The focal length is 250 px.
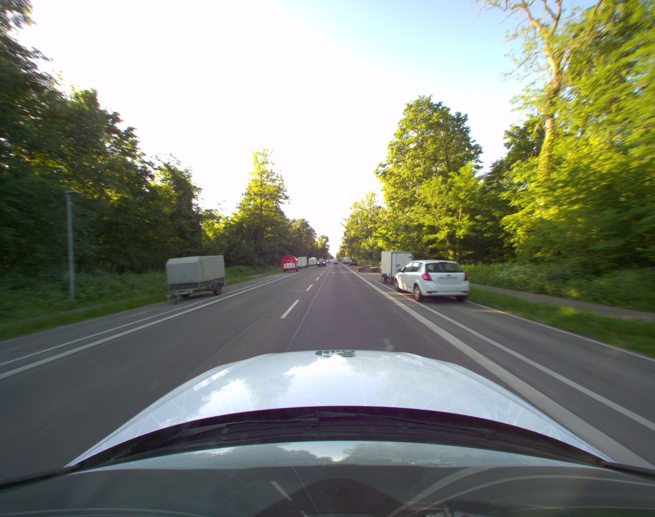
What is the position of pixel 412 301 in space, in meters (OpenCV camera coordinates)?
(2.85, 1.56, 8.74)

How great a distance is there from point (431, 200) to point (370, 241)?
40704mm

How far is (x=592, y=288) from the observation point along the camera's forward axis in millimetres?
8260

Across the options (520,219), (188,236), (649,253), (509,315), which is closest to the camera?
(509,315)

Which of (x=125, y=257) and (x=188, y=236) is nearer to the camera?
(x=125, y=257)

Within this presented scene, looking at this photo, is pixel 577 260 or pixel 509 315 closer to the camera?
pixel 509 315

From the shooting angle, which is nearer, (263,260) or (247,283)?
(247,283)

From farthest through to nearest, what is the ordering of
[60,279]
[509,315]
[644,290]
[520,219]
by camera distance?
[520,219] → [60,279] → [644,290] → [509,315]

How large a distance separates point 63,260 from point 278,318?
15124 mm

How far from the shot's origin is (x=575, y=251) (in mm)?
9717

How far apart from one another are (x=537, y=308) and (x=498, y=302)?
3.48 ft

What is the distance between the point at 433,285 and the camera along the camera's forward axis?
27.1 ft

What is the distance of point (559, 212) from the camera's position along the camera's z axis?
11.5m

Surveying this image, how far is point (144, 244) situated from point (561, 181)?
32728mm

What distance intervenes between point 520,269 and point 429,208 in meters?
17.6

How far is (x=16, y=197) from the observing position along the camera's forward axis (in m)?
10.5

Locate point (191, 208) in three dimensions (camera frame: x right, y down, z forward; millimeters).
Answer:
(-15221, -5183, 26617)

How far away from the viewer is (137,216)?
22.2 m

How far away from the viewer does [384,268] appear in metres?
16.2

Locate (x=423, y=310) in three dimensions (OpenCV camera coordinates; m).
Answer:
(2.71, 1.56, 7.24)

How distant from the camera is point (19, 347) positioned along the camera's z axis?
528 cm

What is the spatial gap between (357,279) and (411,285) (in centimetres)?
929

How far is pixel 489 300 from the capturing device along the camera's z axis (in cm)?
888
